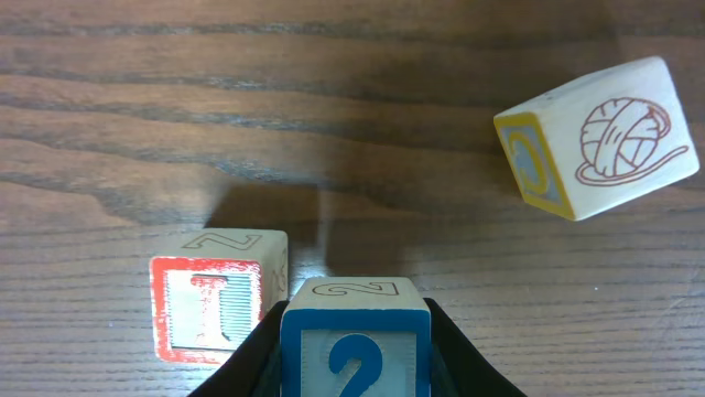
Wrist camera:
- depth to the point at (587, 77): 4 in
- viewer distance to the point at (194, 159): 5 in
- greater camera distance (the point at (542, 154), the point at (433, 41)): The point at (433, 41)
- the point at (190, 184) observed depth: 5 in
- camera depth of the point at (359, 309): 3 in
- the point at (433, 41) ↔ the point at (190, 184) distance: 4 in
